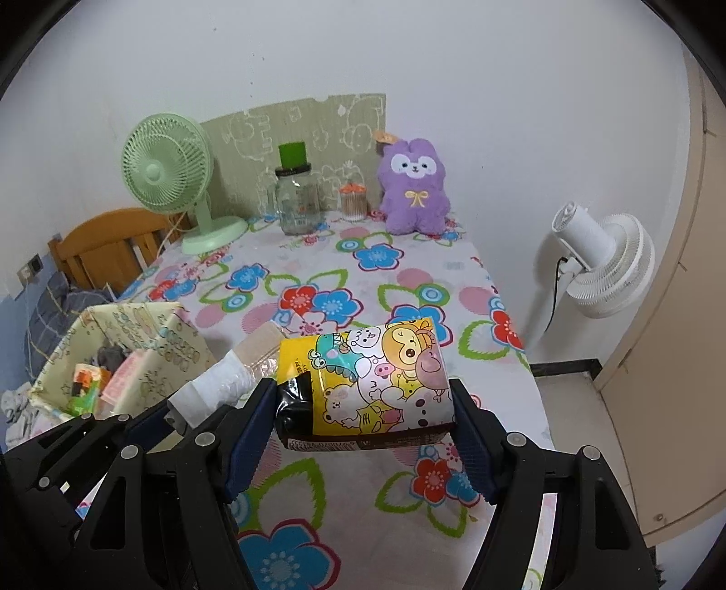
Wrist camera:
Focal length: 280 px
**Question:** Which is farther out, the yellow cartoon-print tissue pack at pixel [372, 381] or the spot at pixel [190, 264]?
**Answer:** the spot at pixel [190, 264]

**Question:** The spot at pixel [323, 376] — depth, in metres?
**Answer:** About 0.112 metres.

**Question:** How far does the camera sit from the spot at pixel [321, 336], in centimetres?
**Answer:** About 12.2 centimetres.

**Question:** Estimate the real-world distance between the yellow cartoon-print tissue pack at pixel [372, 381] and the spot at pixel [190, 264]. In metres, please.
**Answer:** 0.549 metres or so.

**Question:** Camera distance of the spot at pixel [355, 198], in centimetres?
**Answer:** About 55.5 centimetres from the camera.

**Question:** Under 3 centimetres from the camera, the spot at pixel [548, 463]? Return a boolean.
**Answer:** false

